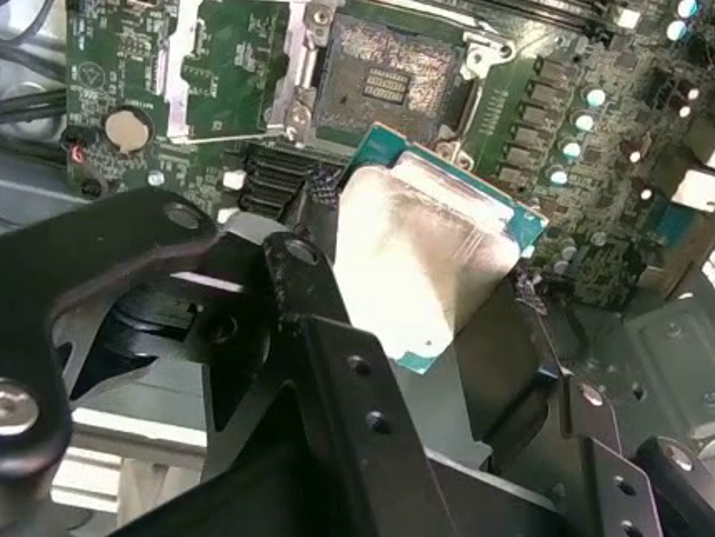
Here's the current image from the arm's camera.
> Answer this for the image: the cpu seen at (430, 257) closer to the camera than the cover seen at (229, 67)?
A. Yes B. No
A. Yes
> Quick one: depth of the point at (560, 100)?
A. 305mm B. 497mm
A. 305mm
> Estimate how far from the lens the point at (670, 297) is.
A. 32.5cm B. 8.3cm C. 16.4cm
A. 32.5cm
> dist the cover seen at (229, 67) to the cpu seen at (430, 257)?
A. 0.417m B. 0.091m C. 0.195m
C. 0.195m
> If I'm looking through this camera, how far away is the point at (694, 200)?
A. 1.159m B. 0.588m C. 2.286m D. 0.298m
D. 0.298m
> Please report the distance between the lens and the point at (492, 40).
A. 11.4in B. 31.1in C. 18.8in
A. 11.4in
